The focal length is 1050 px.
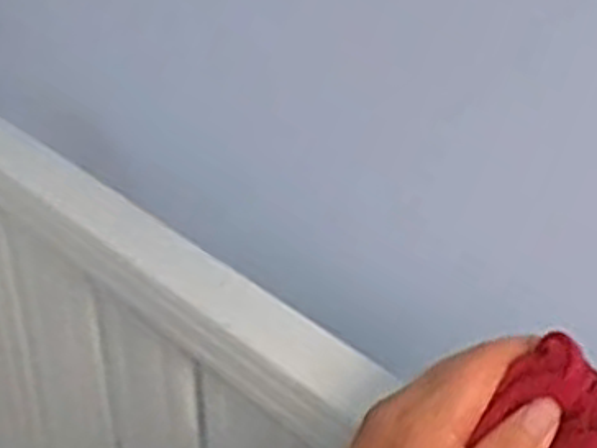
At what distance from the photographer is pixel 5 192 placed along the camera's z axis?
2.584 ft

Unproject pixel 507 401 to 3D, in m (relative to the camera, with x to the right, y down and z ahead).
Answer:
(0.085, 0.073, 0.420)

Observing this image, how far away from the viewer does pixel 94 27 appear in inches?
42.82

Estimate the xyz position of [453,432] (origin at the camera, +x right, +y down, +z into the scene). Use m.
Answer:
(0.062, 0.084, 0.415)

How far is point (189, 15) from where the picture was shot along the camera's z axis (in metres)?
1.176

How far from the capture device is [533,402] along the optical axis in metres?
0.412

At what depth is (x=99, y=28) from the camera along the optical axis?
3.581 feet

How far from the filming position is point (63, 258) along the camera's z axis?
80.1 centimetres

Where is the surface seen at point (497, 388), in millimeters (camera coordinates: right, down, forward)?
(82, 68, 423)

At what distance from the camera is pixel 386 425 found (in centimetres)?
42.3

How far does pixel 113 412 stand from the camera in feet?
2.508

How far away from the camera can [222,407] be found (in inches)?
25.17
